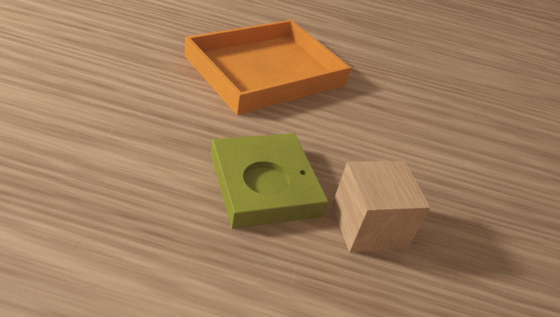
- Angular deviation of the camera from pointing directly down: 49 degrees
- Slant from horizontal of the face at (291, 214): 90 degrees
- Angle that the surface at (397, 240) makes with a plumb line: 0 degrees
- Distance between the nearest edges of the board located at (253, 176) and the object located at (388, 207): 1 centimeter
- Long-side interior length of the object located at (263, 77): 11 centimeters
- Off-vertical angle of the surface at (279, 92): 0 degrees
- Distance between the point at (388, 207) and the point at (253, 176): 9 centimeters
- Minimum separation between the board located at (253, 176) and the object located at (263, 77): 4 centimeters
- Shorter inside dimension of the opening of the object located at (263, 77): 9 centimeters
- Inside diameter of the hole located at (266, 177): 3 centimeters
